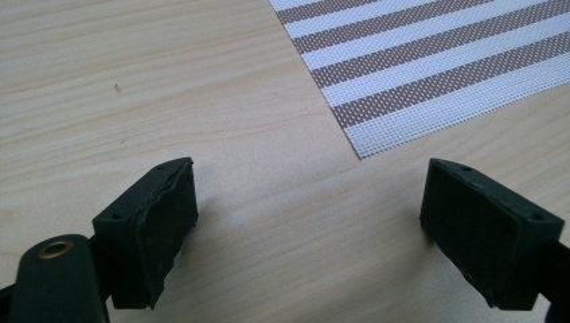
**Question:** Determine the distance from the spot at x=140, y=98 to the spot at x=187, y=306. I need it in meters. Answer in a sentence.
**Answer:** It's about 0.089 metres.

**Question:** need distance the spot at x=374, y=97 to the spot at x=437, y=70
I need it in meters. Tell me briefly.
**Answer:** Looks like 0.036 metres.

**Question:** The spot at x=514, y=277 or the spot at x=374, y=97, farther from camera? Answer in a sentence.
**Answer:** That would be the spot at x=374, y=97.

